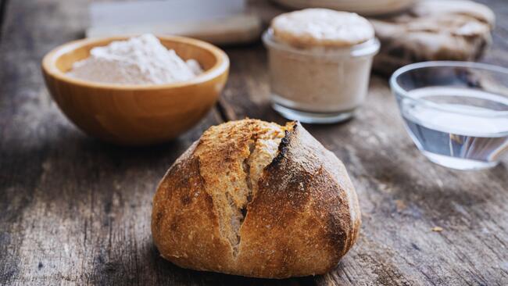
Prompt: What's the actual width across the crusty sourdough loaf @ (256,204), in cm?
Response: Just about 13.7 cm.

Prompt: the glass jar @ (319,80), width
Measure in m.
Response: Around 0.091 m, I'd say.

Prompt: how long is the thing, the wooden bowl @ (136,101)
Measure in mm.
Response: It's about 142 mm long.

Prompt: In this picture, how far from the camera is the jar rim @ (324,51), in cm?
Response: Approximately 74.8 cm.

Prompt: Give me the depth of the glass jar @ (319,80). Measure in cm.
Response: Somewhere near 76.6 cm.

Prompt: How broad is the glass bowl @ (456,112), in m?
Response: I'd put it at 0.115 m.

